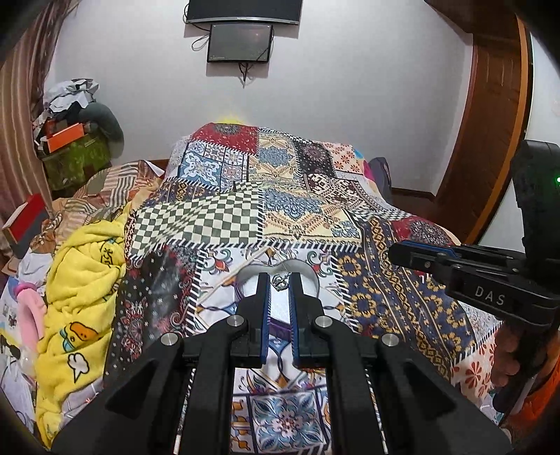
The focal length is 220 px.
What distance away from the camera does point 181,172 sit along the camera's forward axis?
1.777 ft

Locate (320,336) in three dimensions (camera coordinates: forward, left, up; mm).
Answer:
(72, -15, -42)

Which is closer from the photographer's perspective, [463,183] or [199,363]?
[199,363]

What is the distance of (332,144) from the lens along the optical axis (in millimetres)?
884

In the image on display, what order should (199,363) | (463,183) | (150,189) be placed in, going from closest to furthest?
(199,363), (150,189), (463,183)

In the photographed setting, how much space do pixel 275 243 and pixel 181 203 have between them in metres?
0.214

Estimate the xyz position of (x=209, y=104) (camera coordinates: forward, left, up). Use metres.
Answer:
(1.244, 0.490, 0.823)

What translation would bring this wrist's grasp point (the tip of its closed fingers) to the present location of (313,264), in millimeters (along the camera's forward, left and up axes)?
(187, -49, -23)

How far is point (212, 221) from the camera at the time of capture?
13.05 inches

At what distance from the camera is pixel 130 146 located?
1282mm

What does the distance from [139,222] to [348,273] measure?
0.384 meters

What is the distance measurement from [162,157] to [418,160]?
224.1cm

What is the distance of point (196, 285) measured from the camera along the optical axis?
0.253m

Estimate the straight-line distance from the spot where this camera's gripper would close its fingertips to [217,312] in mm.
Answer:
139

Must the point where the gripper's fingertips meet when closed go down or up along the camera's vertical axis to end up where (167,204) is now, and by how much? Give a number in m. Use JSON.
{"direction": "up", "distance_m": 0.077}

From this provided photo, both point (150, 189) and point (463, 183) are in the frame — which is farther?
point (463, 183)

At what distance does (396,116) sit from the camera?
1416mm

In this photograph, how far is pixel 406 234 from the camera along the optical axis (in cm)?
38.6

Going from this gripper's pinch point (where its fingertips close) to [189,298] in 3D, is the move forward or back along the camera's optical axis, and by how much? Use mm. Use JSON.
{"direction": "forward", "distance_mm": 109}

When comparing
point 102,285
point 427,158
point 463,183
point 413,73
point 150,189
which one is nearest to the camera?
point 102,285

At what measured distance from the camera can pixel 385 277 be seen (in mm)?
314

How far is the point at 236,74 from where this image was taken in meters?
1.142

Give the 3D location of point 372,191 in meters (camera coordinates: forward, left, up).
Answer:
(0.721, -0.329, 0.122)

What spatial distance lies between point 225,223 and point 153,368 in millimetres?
296

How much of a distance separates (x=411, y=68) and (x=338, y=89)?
0.714 m

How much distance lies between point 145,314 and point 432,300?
40.6cm

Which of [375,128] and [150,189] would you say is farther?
[375,128]
